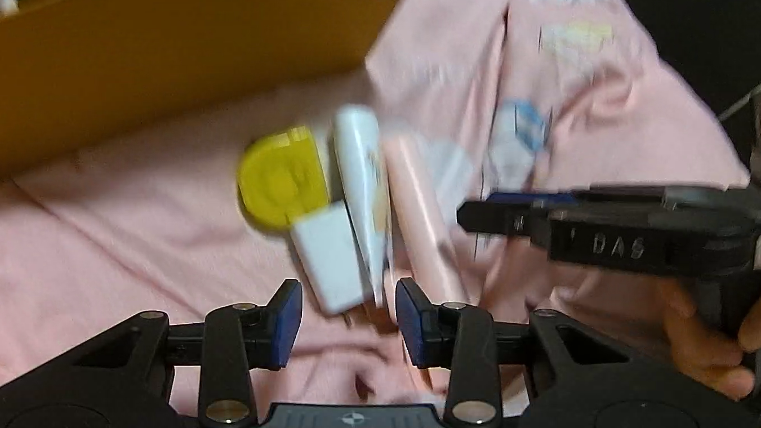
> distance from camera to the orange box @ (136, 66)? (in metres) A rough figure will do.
0.18 metres.
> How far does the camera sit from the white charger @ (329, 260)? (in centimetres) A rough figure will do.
23 centimetres.
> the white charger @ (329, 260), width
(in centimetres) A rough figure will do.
3 centimetres.
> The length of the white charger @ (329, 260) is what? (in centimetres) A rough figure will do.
6 centimetres.
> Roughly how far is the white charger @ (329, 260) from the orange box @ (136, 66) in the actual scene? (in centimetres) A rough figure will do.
15 centimetres.
